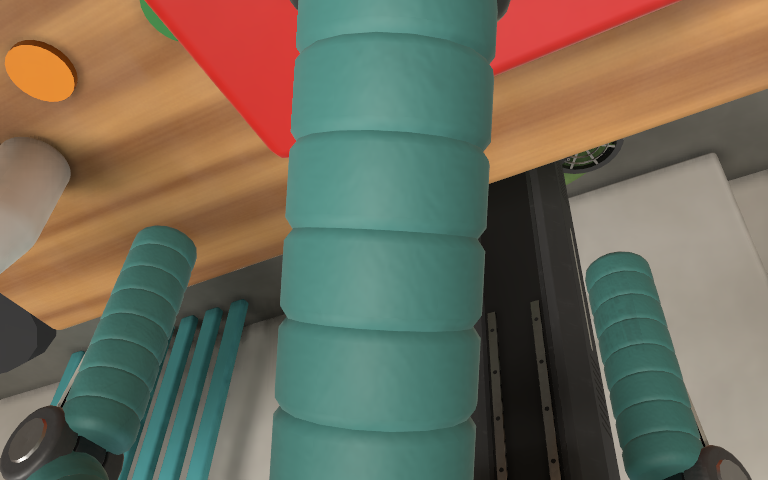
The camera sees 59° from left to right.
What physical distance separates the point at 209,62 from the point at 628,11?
0.655ft

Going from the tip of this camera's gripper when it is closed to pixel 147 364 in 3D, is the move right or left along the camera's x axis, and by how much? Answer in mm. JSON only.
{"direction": "left", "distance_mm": 47}

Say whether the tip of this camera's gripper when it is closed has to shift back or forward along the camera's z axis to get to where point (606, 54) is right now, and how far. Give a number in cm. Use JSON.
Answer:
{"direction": "forward", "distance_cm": 29.2}

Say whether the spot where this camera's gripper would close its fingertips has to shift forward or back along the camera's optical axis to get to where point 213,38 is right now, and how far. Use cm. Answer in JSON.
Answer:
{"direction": "forward", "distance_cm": 19.6}

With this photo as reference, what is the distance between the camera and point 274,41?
0.328 m

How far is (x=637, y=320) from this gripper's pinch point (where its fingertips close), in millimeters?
58

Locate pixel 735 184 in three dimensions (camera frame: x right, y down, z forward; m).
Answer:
(0.756, -0.119, 1.468)

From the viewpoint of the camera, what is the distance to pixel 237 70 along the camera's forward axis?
1.118ft

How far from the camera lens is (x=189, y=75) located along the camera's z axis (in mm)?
452

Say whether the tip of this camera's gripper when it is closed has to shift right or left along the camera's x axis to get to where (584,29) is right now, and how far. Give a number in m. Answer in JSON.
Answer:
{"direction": "right", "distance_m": 0.090}

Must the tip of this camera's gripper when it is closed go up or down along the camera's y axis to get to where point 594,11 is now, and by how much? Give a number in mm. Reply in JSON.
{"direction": "up", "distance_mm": 86}

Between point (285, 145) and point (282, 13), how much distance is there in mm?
79

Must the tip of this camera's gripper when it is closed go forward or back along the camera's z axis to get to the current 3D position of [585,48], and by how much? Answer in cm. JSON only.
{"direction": "forward", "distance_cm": 29.0}

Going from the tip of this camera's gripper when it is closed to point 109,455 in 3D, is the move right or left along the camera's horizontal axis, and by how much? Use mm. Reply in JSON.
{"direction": "left", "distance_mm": 52}

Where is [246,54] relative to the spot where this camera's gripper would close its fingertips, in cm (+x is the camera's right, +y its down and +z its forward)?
(-7.0, -7.4, 20.2)

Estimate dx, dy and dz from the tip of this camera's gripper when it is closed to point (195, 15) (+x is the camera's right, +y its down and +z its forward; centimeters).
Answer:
(-9.1, -8.9, 18.8)

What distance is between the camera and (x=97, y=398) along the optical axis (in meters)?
0.120

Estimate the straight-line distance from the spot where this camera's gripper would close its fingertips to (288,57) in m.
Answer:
0.220

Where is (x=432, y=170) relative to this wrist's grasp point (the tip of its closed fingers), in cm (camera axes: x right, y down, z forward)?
(0.1, 1.2, -9.1)
